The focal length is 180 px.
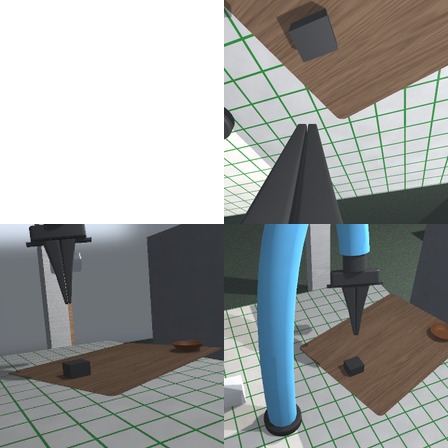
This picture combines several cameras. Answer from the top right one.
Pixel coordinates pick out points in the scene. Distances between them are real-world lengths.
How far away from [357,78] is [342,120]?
0.09 metres

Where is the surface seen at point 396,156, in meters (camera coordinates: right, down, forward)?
(0.141, 0.105, 0.434)

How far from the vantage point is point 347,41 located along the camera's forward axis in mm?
230

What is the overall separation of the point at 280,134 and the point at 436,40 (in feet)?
0.97

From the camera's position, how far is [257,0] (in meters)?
0.19

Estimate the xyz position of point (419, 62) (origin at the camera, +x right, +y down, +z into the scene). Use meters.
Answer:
(0.117, -0.071, 0.262)

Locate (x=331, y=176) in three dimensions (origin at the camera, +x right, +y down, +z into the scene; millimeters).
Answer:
(-13, 170, 477)

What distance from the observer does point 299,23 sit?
196 mm

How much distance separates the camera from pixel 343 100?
0.30 meters

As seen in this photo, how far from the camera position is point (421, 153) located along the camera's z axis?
16.95 inches

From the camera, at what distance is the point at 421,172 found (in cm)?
49.4

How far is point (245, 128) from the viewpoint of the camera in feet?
1.06

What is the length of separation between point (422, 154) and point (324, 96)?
29.2cm

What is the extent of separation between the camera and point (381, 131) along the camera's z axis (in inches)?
14.33

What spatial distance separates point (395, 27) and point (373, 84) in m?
0.08

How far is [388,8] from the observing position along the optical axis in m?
0.21

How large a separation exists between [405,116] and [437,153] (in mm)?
170
